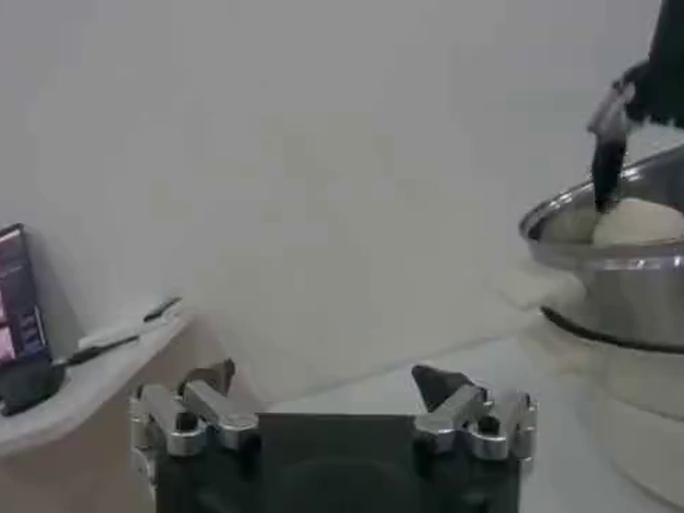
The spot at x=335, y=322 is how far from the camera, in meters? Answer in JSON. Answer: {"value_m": 0.756}
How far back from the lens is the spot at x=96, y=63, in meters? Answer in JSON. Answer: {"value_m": 0.711}
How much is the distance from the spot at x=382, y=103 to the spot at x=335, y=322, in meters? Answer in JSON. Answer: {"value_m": 0.347}
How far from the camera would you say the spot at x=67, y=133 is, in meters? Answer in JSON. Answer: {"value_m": 0.740}
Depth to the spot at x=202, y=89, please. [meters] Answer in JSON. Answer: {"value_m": 0.701}
